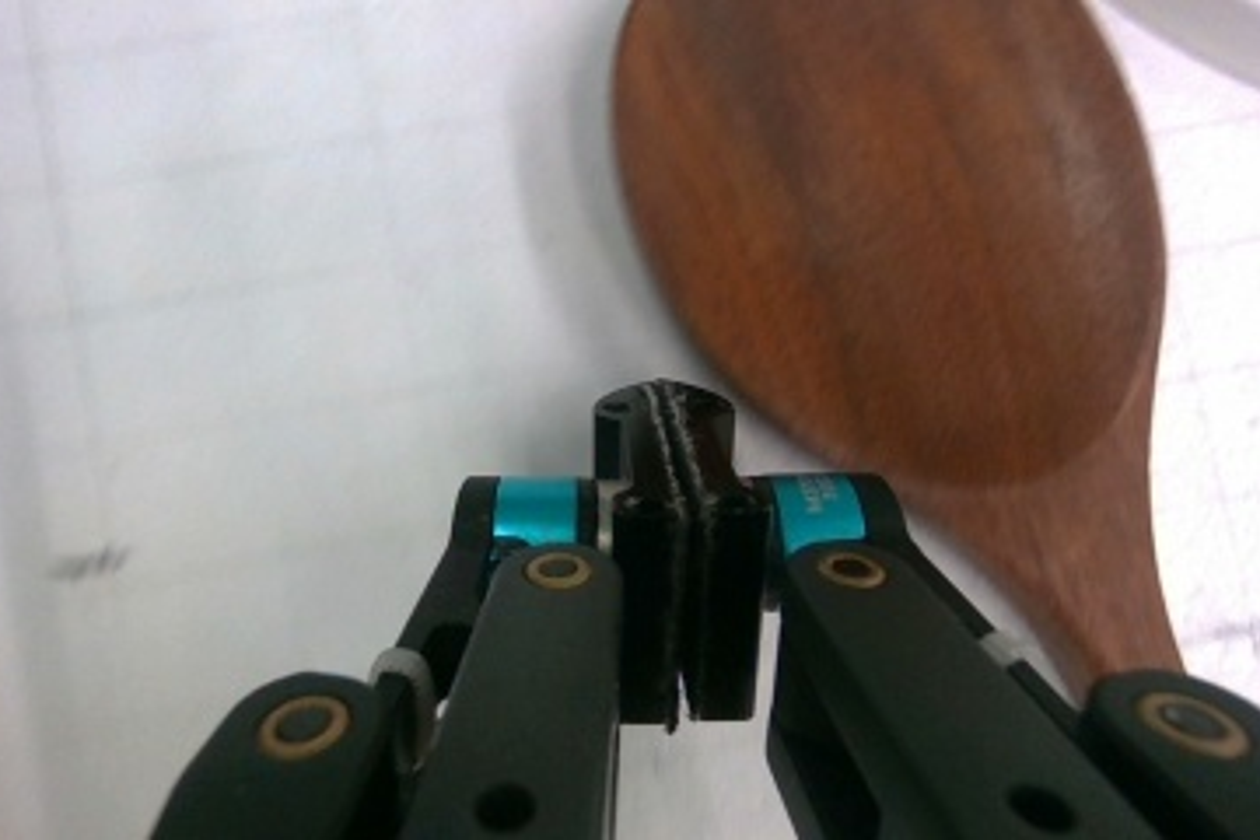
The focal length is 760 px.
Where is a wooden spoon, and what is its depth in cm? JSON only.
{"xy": [901, 225], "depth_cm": 11.5}
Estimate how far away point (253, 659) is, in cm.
10.4
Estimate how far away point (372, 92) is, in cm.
11.2
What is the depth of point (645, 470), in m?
0.080
